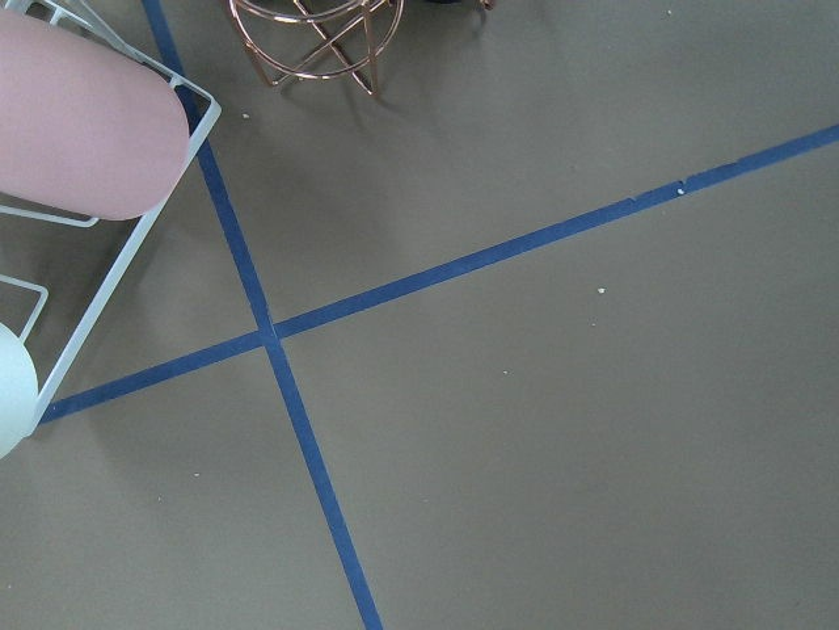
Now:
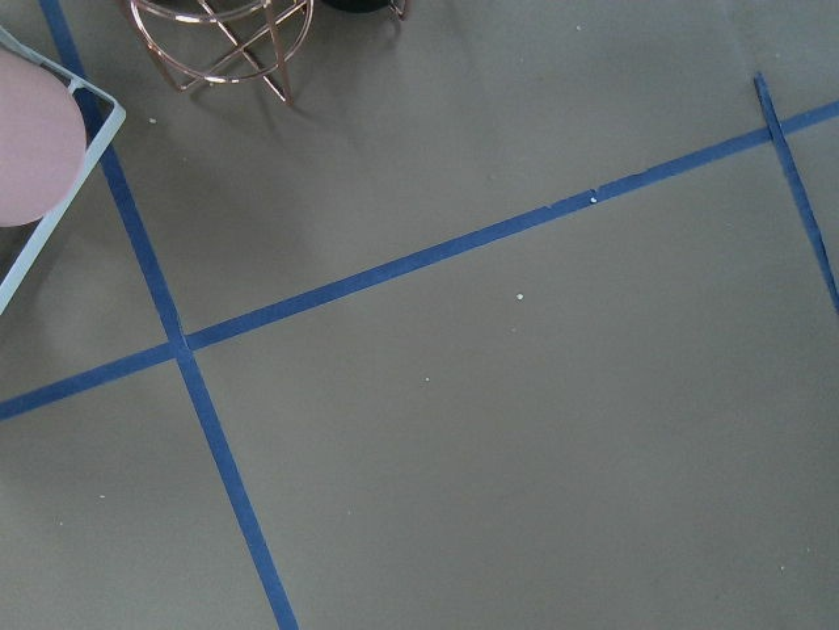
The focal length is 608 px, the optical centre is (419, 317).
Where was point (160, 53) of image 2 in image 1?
[256, 50]
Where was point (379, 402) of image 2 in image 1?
[458, 392]
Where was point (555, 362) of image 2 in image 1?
[637, 357]
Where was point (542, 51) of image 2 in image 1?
[630, 38]
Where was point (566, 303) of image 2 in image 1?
[651, 297]
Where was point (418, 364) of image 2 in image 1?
[498, 356]
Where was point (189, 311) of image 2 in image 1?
[277, 300]
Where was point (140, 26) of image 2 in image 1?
[240, 25]
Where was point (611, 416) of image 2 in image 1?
[695, 414]
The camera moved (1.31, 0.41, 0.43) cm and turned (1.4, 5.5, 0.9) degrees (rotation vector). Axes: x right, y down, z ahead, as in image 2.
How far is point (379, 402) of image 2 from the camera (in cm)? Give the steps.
In image 1: (458, 392)
Lens distortion: small
With the camera's turn undone = (458, 392) rotated by (-1.4, -5.5, -0.9) degrees = (401, 407)
Shift in x = 401 - 379 = 22 px
Pixels from centre = 401 - 419 = -18 px
Depth = (focal length × move right - pixels from centre × move ahead) / shift = (608 × 1.31 - (-18) × 0.43) / 22 = (796.48 - (-7.74)) / 22 = 804.22 / 22 = 36.6 cm
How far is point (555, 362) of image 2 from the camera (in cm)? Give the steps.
In image 1: (637, 357)
Lens distortion: small
With the camera's turn undone = (637, 357) rotated by (-1.4, -5.5, -0.9) degrees = (574, 368)
Shift in x = 574 - 555 = 19 px
Pixels from centre = 574 - 419 = 155 px
Depth = (focal length × move right - pixels from centre × move ahead) / shift = (608 × 1.31 - 155 × 0.43) / 19 = (796.48 - 66.65) / 19 = 729.83 / 19 = 38.4 cm
